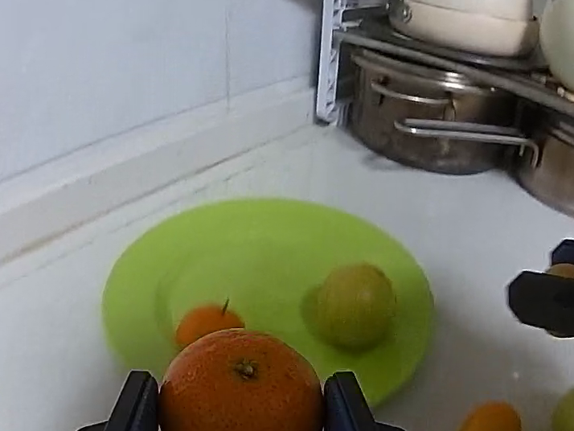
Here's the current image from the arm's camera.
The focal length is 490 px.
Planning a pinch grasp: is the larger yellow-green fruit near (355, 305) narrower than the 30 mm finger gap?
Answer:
no
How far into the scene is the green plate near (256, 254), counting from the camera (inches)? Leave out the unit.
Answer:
14.9
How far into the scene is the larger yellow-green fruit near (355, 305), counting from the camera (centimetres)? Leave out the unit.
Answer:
28.0
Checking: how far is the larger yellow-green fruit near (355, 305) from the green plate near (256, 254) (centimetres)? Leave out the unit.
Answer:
11.8
